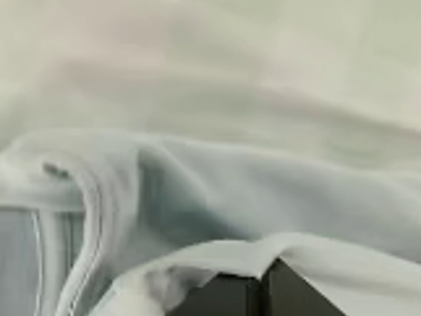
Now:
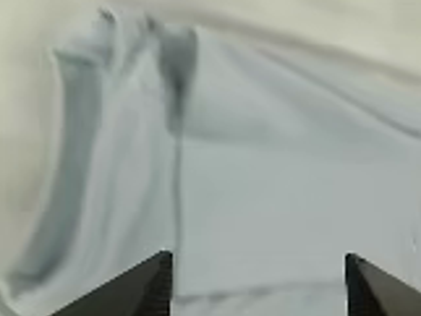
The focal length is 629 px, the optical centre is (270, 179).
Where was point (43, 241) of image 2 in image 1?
out of view
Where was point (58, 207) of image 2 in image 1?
out of view
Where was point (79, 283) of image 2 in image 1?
out of view
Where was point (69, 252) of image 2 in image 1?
out of view
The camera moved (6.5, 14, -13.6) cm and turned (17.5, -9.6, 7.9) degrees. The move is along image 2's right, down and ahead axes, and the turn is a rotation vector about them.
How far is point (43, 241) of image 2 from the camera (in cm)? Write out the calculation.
In image 1: out of view, so can't triangulate
Depth ~ 33.4 cm
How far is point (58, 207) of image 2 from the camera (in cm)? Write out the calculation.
In image 1: out of view, so can't triangulate
Depth ~ 33.8 cm
